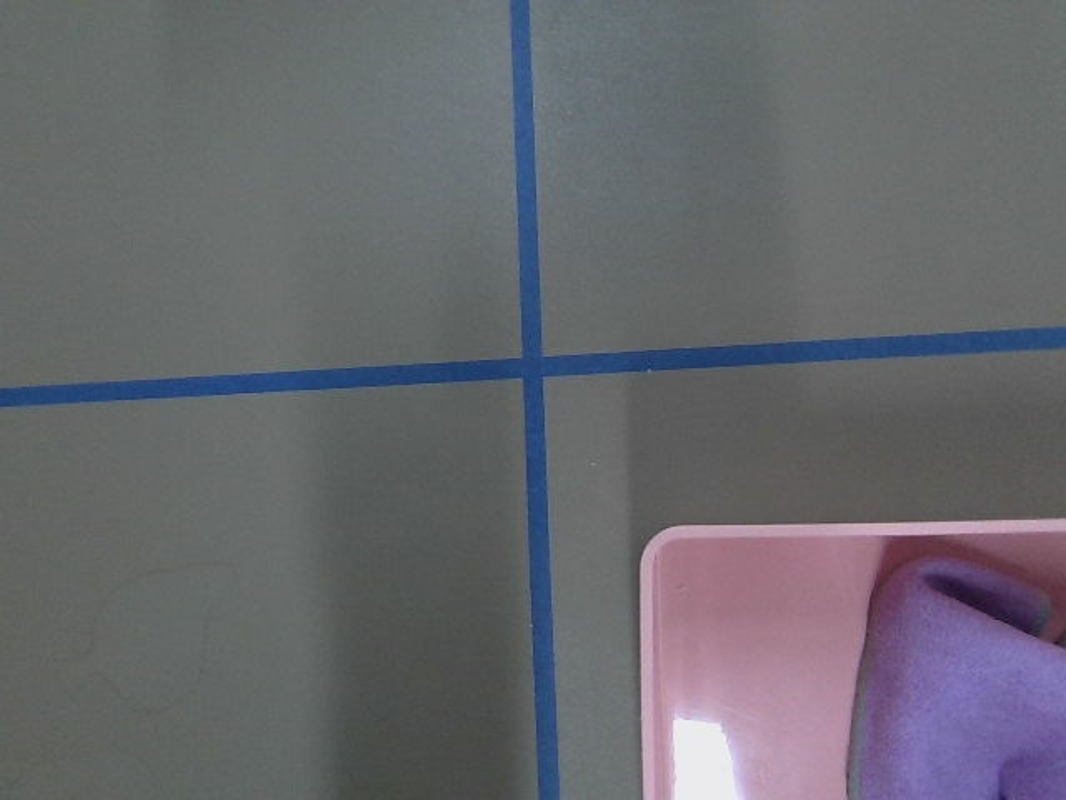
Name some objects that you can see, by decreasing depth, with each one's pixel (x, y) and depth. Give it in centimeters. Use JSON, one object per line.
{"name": "pink plastic bin", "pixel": [753, 637], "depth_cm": 36.4}
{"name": "purple cloth", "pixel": [960, 695], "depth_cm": 31.6}

